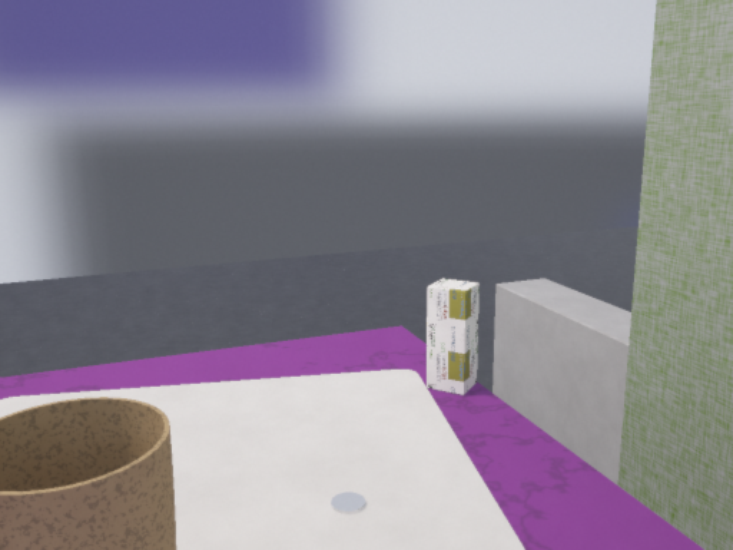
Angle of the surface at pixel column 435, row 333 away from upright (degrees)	0
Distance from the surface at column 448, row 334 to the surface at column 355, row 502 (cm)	20.0
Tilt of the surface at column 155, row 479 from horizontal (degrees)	89
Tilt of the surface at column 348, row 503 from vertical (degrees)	89
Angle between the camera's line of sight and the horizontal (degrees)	14
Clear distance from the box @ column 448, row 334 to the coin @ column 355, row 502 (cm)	18.2
